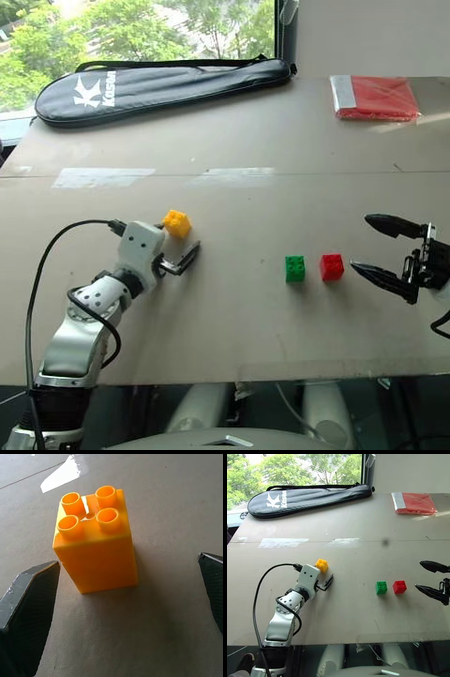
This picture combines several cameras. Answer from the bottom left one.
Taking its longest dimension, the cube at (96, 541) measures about 1.9 inches.
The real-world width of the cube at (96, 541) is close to 1.2 inches.
